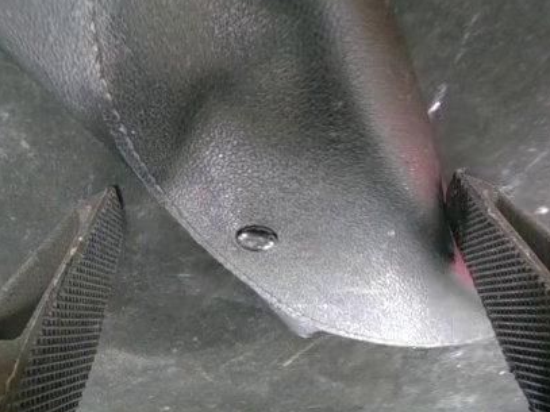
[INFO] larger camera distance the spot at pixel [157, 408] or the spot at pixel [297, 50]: the spot at pixel [157, 408]
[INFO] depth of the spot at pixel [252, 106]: 8.6 cm
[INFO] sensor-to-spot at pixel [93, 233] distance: 9.9 cm
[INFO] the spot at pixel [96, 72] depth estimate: 8.3 cm
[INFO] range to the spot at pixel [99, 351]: 15.9 cm
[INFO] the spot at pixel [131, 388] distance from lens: 17.8 cm
